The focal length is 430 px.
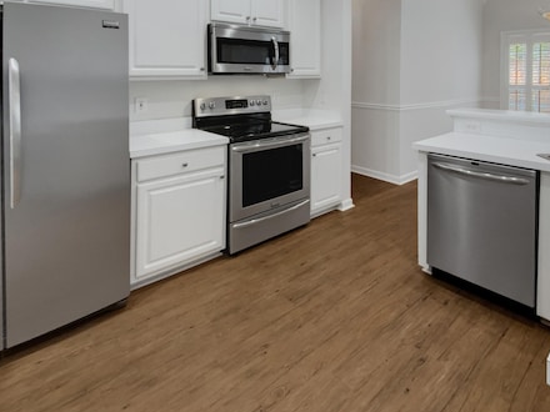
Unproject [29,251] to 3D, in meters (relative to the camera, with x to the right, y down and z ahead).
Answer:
(-1.19, 0.22, 2.26)

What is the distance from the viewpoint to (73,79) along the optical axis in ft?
7.43

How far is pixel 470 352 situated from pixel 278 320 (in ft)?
3.45

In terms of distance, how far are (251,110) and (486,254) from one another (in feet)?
8.04

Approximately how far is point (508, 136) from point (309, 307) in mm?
1769

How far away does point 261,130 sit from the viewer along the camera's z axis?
3.59m

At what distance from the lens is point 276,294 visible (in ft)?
9.27

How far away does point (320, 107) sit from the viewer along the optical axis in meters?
4.39

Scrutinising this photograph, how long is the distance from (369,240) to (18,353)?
249cm

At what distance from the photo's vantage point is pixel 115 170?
2501mm

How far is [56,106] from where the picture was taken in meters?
2.23

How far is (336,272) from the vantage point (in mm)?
3074

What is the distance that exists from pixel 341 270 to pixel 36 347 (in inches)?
73.6

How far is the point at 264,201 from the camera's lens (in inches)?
139

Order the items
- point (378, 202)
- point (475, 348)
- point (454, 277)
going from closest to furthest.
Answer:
1. point (475, 348)
2. point (454, 277)
3. point (378, 202)

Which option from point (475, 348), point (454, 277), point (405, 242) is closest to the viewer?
point (475, 348)

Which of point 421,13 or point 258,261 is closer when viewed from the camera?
point 258,261

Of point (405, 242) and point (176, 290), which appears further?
point (405, 242)

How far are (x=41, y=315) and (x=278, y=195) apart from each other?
188 cm

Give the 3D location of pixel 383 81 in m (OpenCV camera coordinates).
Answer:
(1.40, -1.61, 5.37)

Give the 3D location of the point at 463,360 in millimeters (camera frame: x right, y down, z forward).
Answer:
(929, 760, 2061)

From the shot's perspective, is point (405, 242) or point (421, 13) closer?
point (405, 242)

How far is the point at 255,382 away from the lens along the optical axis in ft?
6.64
